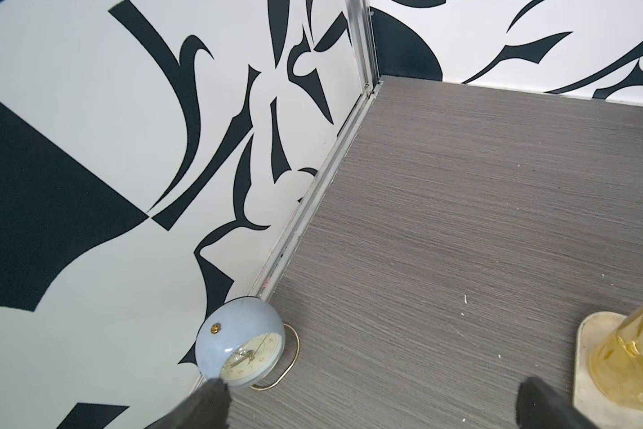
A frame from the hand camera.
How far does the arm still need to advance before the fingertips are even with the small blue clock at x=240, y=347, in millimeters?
roughly 151 millimeters
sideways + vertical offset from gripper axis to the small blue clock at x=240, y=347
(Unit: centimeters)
left by 12.1 centimeters / down by 14.2 centimeters
